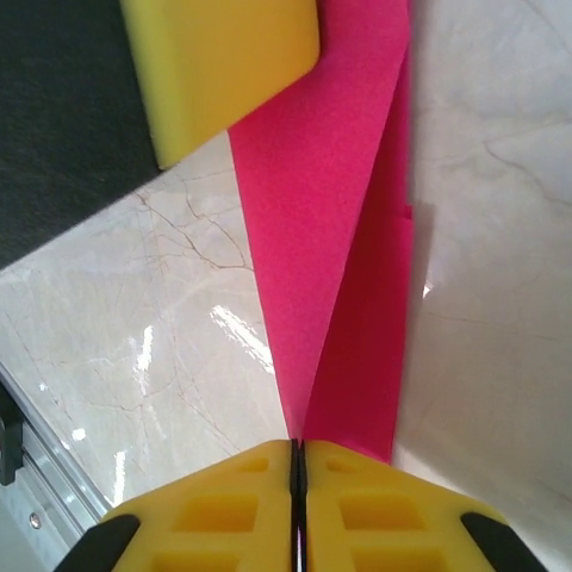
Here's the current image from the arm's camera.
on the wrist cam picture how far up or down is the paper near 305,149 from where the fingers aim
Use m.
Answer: 0.056 metres up
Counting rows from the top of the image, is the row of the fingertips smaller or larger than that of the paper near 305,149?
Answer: larger
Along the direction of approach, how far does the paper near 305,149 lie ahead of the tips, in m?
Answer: 0.026 metres
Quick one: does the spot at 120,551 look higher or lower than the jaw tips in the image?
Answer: lower
